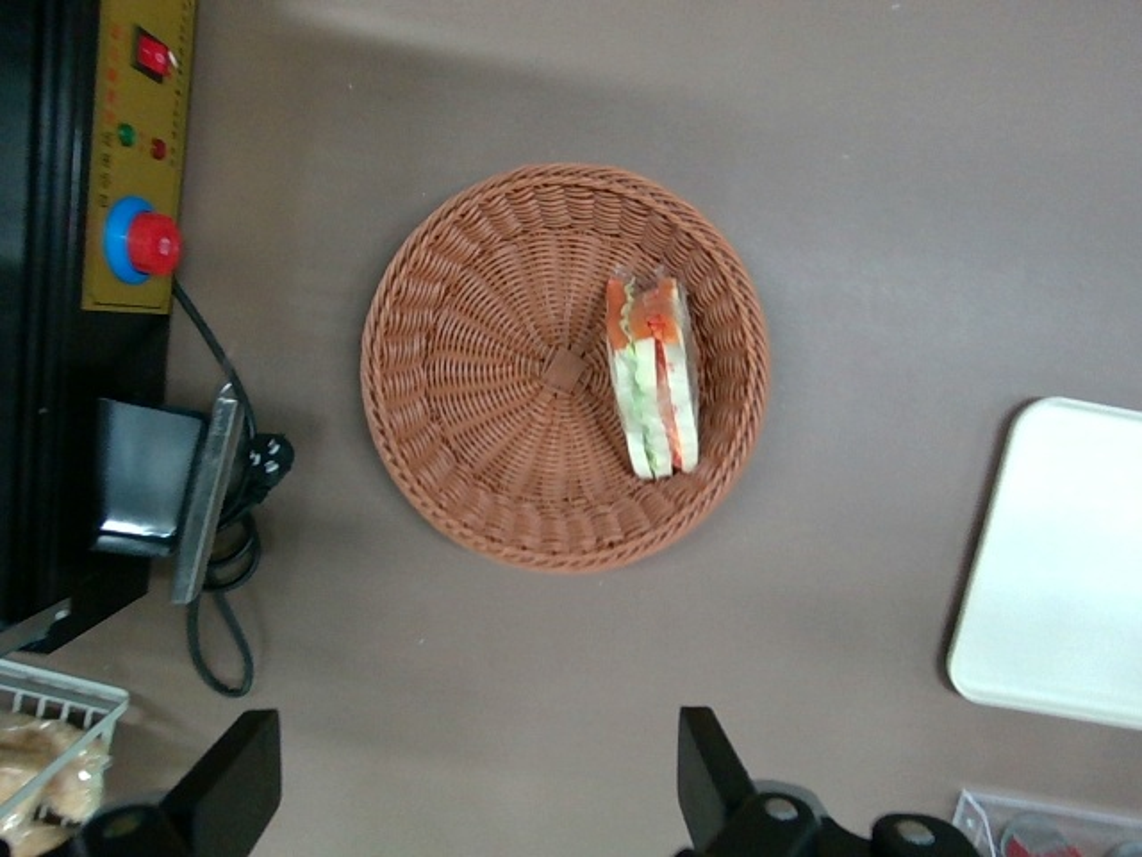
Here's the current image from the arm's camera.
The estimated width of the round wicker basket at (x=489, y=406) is 291 mm.
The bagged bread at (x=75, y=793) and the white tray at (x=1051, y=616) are 812 mm apart.
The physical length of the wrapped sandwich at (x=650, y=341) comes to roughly 145 mm.
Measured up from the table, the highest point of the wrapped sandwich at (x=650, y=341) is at 132 mm.
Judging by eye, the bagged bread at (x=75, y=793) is 545 mm from the camera.
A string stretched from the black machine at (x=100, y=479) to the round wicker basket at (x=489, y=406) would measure 274 mm.
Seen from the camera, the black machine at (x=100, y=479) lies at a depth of 475 mm.
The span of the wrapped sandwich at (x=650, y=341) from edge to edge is 50 mm.
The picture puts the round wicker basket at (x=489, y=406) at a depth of 537 mm.
